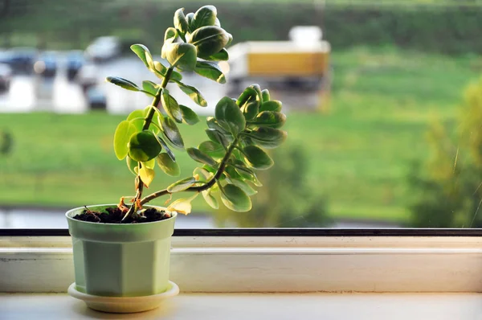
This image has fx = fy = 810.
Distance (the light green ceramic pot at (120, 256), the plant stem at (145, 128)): 13.3 centimeters
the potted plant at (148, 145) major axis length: 31.2 centimeters
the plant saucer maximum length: 11.5 centimeters
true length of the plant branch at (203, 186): 11.7 centimeters
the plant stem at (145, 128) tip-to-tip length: 16.0 centimeters
